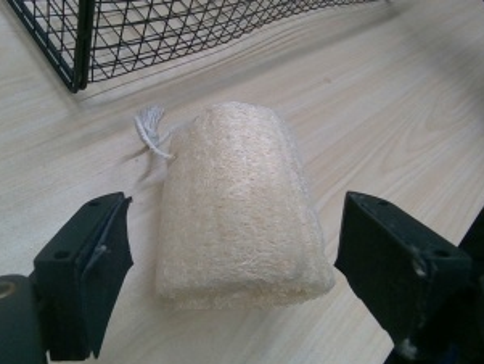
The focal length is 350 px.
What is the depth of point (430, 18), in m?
0.39
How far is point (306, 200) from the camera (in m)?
0.13
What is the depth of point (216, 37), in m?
0.25
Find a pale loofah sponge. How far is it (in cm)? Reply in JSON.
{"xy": [242, 260], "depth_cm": 11.0}
